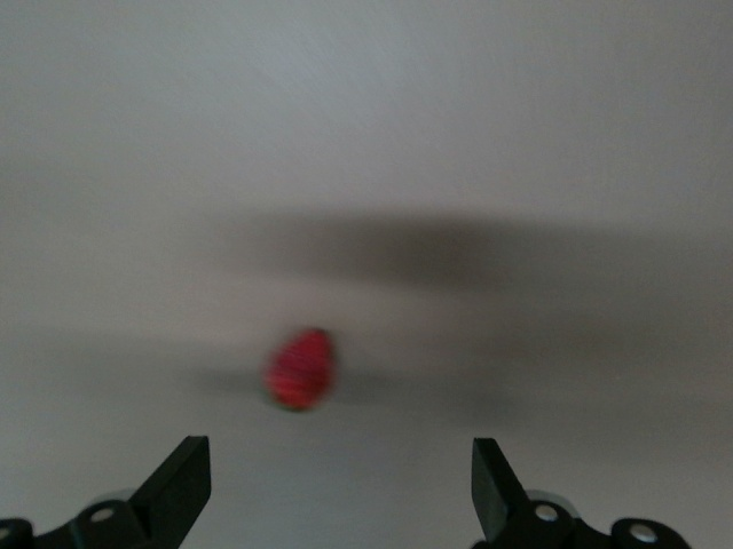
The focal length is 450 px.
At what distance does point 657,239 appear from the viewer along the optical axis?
19.6cm

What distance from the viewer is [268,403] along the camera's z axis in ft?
0.742

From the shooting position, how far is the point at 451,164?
19.0cm

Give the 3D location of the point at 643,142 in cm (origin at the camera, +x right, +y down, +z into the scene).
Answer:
(11.5, -5.8, 18.5)

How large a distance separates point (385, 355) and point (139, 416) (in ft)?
0.439

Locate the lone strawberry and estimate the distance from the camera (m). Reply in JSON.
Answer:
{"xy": [304, 368], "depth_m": 0.201}

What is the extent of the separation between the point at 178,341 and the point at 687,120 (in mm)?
248

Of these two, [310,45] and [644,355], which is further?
[644,355]

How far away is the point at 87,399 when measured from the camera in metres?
0.229

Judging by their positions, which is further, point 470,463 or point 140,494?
point 470,463

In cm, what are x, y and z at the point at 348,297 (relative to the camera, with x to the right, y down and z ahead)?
(-1.0, 0.9, 20.9)

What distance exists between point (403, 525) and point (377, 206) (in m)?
0.178

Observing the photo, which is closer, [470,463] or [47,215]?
[47,215]

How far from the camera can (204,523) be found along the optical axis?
0.249 metres

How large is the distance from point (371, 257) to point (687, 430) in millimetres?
184

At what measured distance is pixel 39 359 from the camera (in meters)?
0.223

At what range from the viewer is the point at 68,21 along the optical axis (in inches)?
7.03

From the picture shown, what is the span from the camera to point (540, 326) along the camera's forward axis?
0.210m
